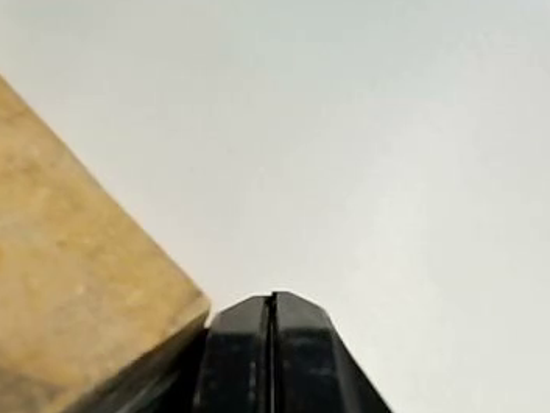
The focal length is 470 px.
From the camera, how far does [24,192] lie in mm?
73

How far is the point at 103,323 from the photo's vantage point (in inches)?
2.56

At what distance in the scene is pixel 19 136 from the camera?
0.08 m

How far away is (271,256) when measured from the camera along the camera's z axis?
11.7 cm

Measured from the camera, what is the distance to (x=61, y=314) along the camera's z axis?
6.4cm

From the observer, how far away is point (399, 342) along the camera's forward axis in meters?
0.11

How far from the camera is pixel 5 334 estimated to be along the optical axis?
0.06 metres

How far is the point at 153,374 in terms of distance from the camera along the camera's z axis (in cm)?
7.5

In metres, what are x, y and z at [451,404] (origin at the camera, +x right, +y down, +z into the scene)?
(0.041, 0.046, 0.104)

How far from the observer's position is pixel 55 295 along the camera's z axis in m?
0.07
